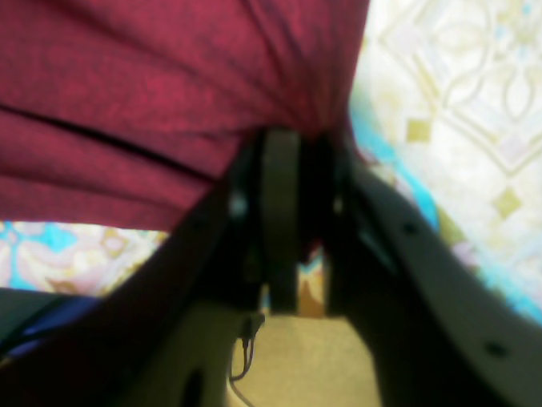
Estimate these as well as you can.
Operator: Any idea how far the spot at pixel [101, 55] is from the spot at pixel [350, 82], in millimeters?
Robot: Close to 78 millimetres.
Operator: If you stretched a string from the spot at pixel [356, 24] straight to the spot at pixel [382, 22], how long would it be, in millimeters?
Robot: About 11 millimetres.
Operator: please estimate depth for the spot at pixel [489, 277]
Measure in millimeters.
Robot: Close to 132 millimetres.
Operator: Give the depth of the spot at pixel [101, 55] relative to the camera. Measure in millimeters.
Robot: Estimated at 138 millimetres.
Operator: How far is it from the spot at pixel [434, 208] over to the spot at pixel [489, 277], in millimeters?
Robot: It comes to 27 millimetres.
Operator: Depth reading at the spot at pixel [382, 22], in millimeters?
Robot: Looks like 121 millimetres.
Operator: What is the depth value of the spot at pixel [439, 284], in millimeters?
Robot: That's 66 millimetres.
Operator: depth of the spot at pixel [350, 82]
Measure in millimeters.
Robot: It's roughly 121 millimetres from the lens.
